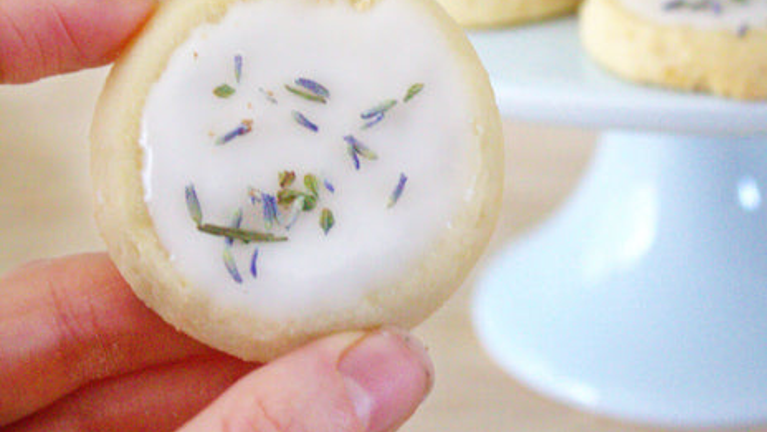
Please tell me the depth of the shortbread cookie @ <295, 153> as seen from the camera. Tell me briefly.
Its depth is about 27.2 cm.
